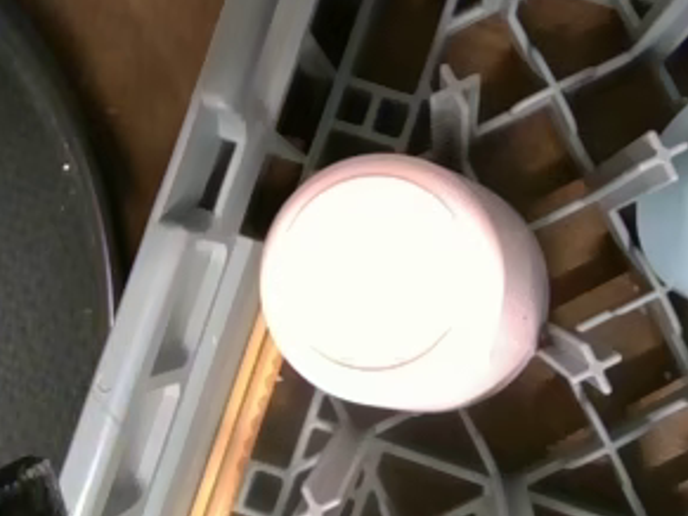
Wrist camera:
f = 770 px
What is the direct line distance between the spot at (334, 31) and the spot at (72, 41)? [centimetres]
10.6 centimetres
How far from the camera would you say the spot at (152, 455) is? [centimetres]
21.9 centimetres
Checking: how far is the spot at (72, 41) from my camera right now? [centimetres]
30.1 centimetres
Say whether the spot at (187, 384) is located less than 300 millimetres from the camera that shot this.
yep
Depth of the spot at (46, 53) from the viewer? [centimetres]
27.9 centimetres
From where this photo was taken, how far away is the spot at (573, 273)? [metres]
0.263 metres
